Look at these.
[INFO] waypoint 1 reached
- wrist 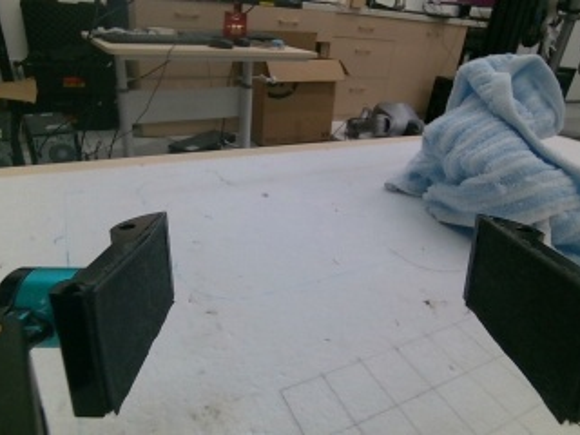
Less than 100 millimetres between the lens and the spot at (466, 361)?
No
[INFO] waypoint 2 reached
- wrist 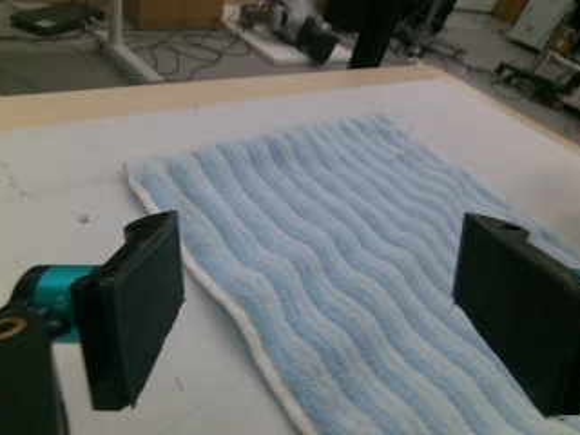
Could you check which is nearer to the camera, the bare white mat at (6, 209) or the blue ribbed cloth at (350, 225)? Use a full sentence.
In the comparison between the bare white mat at (6, 209) and the blue ribbed cloth at (350, 225), the closer to the camera is the bare white mat.
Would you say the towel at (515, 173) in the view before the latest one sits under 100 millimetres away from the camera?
No
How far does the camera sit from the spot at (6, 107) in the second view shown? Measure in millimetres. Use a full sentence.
The camera is separated from the spot at (6, 107) in the second view shown by 264 millimetres.
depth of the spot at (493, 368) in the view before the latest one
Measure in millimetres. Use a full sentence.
The spot at (493, 368) in the view before the latest one appears at a camera distance of 174 millimetres.
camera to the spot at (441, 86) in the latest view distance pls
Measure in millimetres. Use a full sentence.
Looking through the camera, the spot at (441, 86) in the latest view is about 531 millimetres away.
